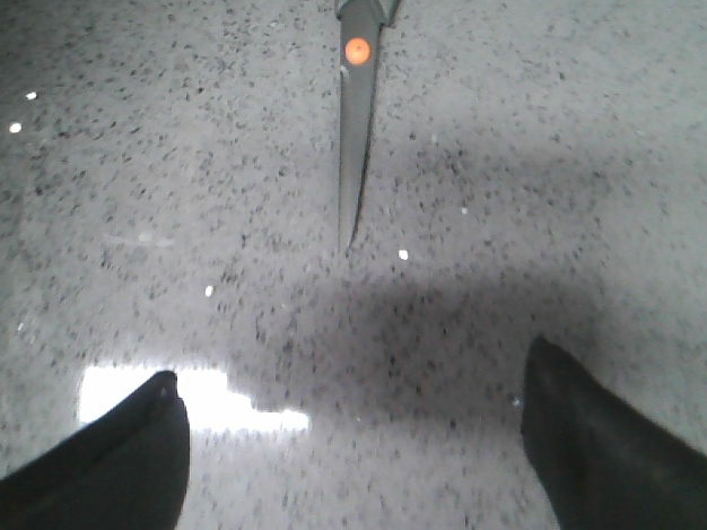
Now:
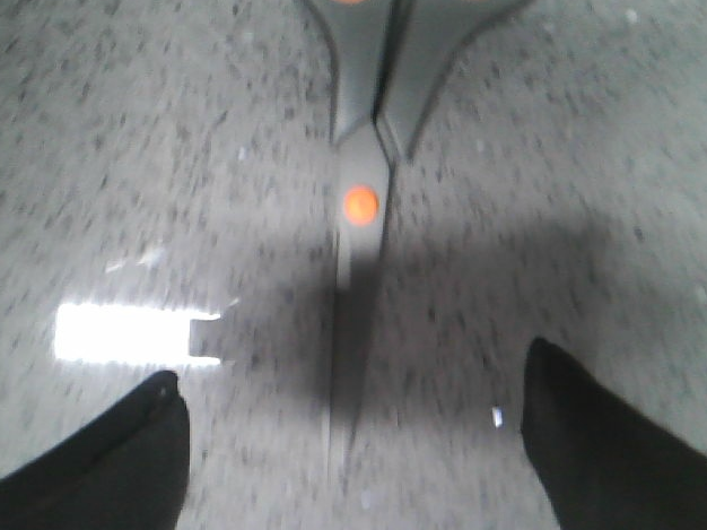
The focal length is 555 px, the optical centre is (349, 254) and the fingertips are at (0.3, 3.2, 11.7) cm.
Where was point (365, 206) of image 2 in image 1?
[361, 51]
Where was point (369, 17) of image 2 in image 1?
out of view
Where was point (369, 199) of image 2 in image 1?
[364, 46]
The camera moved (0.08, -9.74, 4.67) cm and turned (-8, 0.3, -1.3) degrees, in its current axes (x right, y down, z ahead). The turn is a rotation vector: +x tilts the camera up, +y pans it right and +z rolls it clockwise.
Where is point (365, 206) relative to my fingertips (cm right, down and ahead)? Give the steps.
Match in image 1: (361, 51)
Lens distortion: small
Without the rotation = (361, 51) rotated by (8, -0.3, 1.3) degrees = (365, -42)
Parallax in y = -42 − 206 = -248 px
Pixels from centre = -42 − 254 = -296 px
Depth = (focal length × move down − pixels from centre × move ahead) / parallax = (555 × (-9.74) − (-296) × 4.67) / (-248) = (-5405.7 − (-1382.32)) / (-248) = -4023.38 / (-248) = 16.2 cm
Right of the camera = (x − centre x) × depth / focal length = (365 − 349) × 16.2 / 555 = 0.5 cm
Down from the camera = (y − centre y) × depth / focal length = (206 − 254) × 16.2 / 555 = -1.4 cm
Offset = (right, down, depth) − fingertips = (0.5, -1.4, 16.2) − (0.3, 3.2, 11.7) = (0.2, -4.6, 4.5) cm
Would the fingertips close on that exact spot? no
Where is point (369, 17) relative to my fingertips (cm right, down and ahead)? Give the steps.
Match in image 1: out of view, so can't triangulate
Depth ≈ 15.7 cm
Right of the camera = (x − centre x) × depth / focal length = (369 − 349) × 15.7 / 555 = 0.6 cm
Down from the camera = (y − centre y) × depth / focal length = (17 − 254) × 15.7 / 555 = -6.7 cm
Offset = (right, down, depth) − fingertips = (0.6, -6.7, 15.7) − (0.3, 3.2, 11.7) = (0.3, -9.9, 4.0) cm
Would the fingertips close on that exact spot? no
